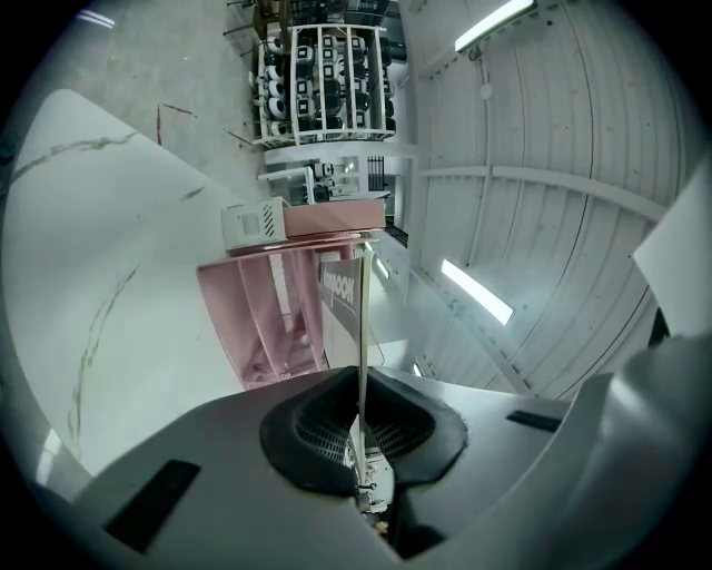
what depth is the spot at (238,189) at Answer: 149 centimeters or so.
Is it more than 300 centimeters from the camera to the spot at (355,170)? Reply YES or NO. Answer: YES
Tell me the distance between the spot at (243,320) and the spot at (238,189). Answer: About 195 centimeters.
